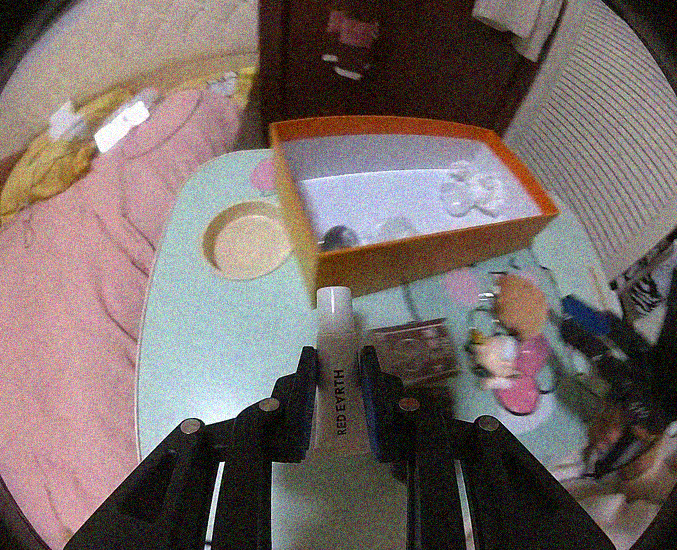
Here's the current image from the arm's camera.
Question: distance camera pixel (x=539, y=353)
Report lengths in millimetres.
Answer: That's 159 mm.

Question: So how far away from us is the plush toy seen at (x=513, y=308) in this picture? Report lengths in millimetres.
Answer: Around 165 mm.

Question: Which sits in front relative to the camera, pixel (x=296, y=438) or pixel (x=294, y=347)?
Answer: Should be pixel (x=296, y=438).

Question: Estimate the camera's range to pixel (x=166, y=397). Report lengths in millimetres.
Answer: It's roughly 131 mm from the lens.

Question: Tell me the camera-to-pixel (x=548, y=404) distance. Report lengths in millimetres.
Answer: About 154 mm.

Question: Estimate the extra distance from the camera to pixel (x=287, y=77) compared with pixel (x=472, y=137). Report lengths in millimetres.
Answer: It's 299 mm deeper.

